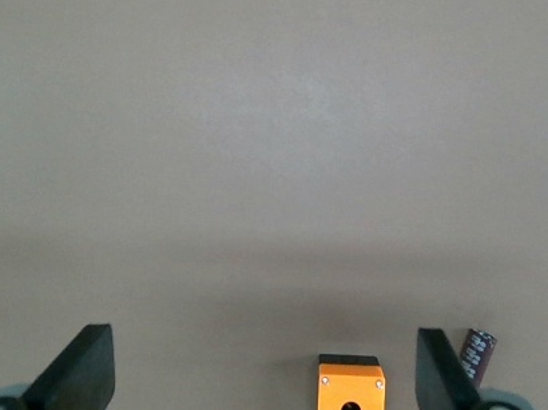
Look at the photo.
[request] The orange box @ (352, 383) — how far ahead of the fingertips along the approach axis? I need it in millimetres. No need to be exact.
[reply] 370
[request] How far sideways must you move the gripper to be aligned with the orange box @ (352, 383)? I need it in millimetres. No need to be exact.
[reply] right 66
